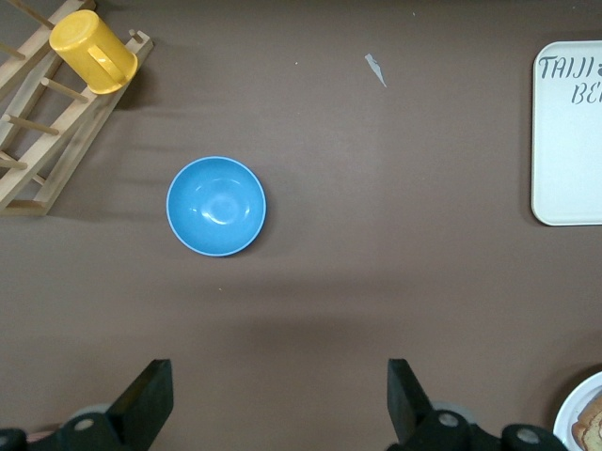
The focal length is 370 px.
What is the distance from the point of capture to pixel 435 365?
55.9 cm

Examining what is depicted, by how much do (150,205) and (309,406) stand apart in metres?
0.393

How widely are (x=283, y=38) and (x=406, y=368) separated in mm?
516

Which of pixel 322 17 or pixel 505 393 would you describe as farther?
pixel 505 393

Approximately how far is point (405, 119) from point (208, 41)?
31.1 cm

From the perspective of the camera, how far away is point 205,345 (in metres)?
0.558

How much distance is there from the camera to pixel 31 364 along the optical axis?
561 millimetres

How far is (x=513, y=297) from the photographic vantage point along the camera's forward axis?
0.552m

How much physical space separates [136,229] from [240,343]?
9.18 inches

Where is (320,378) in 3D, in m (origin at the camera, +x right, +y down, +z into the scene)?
(0.025, 0.229, 0.561)

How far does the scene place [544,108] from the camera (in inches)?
21.00

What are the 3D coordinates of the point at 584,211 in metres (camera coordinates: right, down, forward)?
(0.420, -0.027, 0.541)

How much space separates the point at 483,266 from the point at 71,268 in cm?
62.8

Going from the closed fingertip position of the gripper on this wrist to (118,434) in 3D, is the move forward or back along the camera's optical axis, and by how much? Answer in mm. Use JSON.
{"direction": "back", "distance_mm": 55}

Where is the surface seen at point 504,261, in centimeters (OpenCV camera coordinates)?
(30.4, 4.8, 54.8)

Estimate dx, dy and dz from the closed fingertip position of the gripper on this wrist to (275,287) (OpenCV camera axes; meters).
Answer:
(-0.034, 0.026, 0.388)

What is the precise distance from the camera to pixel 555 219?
0.541m

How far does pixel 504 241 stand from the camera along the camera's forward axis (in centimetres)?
54.6

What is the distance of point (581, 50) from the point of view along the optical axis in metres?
0.526

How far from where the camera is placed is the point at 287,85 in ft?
1.746

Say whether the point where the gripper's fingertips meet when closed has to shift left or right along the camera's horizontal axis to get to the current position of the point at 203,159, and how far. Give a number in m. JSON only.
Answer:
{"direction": "left", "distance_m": 0.126}

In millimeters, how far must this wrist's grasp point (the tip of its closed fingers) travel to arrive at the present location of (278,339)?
408

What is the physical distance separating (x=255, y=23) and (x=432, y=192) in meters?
0.358
